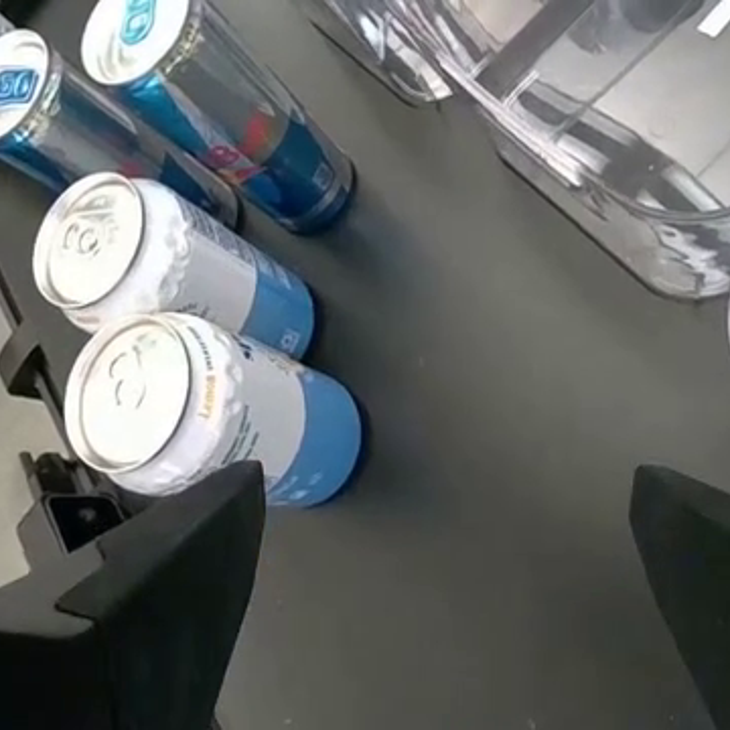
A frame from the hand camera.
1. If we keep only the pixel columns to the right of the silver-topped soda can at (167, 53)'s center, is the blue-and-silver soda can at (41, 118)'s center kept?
No.
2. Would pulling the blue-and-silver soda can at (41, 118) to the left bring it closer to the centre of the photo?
No.
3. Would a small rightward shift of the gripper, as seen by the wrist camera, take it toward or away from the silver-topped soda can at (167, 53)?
Away from.
